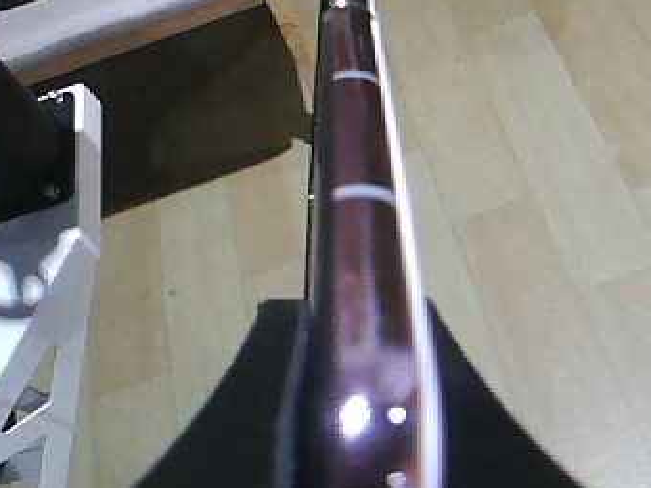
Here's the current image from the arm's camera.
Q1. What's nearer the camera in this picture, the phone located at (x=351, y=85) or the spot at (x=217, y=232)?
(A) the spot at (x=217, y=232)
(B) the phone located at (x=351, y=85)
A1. B

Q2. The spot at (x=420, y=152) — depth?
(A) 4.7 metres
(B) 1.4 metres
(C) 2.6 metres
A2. B

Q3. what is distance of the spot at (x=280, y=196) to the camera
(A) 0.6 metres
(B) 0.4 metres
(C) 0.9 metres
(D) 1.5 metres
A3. D

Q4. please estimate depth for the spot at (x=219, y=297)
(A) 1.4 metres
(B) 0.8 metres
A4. A

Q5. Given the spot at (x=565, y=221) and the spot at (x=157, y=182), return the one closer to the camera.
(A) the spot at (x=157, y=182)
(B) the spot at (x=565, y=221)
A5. B

